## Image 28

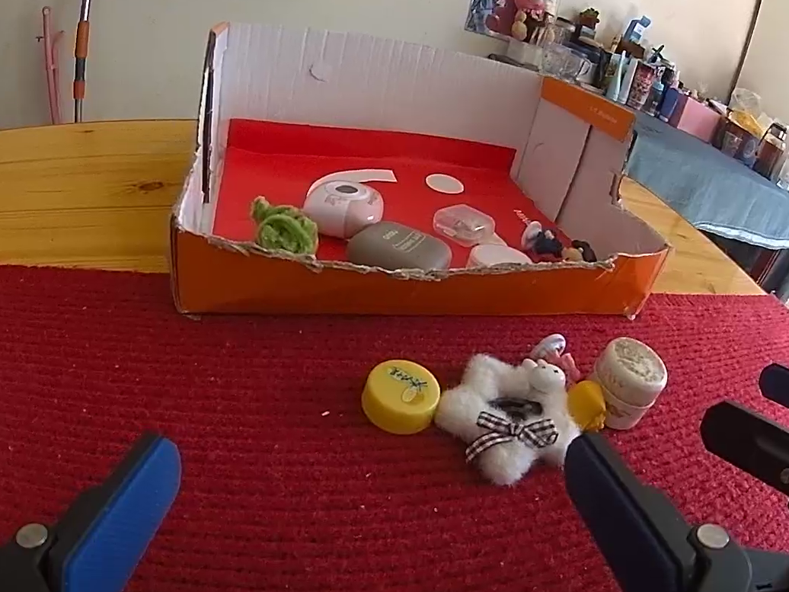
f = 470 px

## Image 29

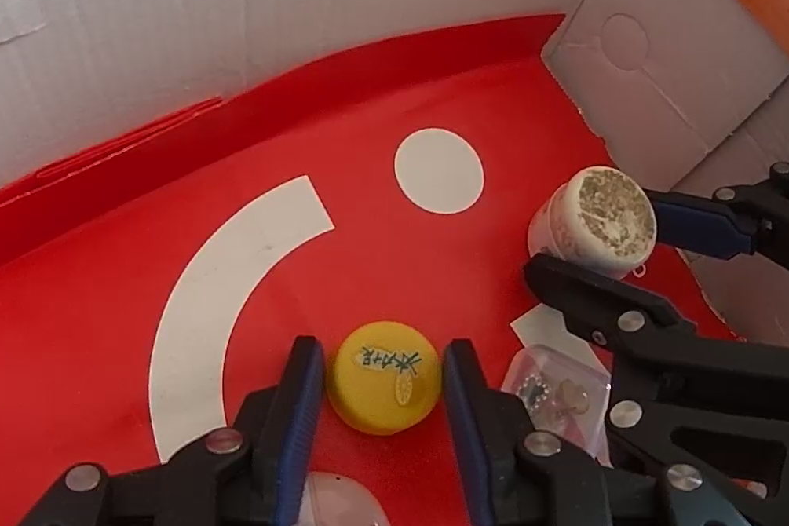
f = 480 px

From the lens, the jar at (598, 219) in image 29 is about 0.133 m away.
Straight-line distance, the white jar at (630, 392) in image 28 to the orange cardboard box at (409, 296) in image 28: 0.112 m.
